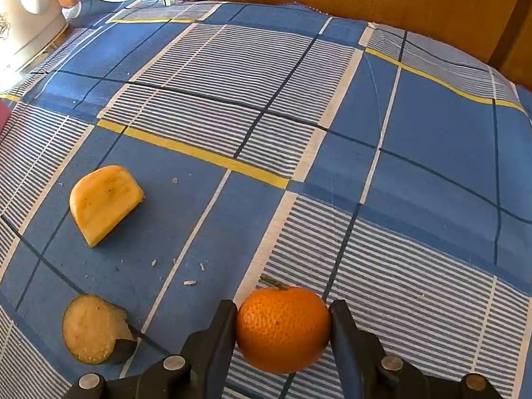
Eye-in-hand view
The orange mandarin is roughly 36 millimetres across.
Of the blue checked cloth and the orange mandarin, the one sitting further away is the blue checked cloth.
The yellow wedge is at a depth of 135 millimetres.
The segment joining the blue checked cloth at (429,165) and the orange mandarin at (283,327) has a length of 138 millimetres.
